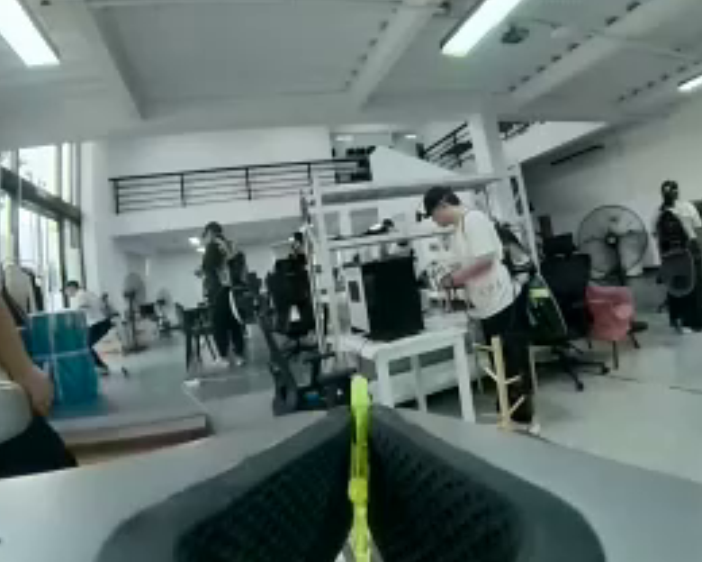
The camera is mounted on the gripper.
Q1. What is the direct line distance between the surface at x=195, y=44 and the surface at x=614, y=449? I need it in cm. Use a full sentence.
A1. The distance of the surface at x=195, y=44 from the surface at x=614, y=449 is about 363.8 centimetres.

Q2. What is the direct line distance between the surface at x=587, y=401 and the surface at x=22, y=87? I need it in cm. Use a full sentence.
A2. The distance of the surface at x=587, y=401 from the surface at x=22, y=87 is about 481.3 centimetres.

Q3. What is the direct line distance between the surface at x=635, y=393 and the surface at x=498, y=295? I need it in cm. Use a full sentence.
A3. The distance of the surface at x=635, y=393 from the surface at x=498, y=295 is about 135.2 centimetres.

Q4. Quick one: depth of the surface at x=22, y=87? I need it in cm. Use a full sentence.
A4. The z-distance from the camera to the surface at x=22, y=87 is 248.5 centimetres.

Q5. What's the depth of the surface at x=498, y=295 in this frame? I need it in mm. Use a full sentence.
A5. Relative to the camera, the surface at x=498, y=295 sits at a depth of 2346 millimetres.

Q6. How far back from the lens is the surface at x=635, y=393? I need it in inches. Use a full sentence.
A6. From the lens, the surface at x=635, y=393 is about 99.3 inches away.

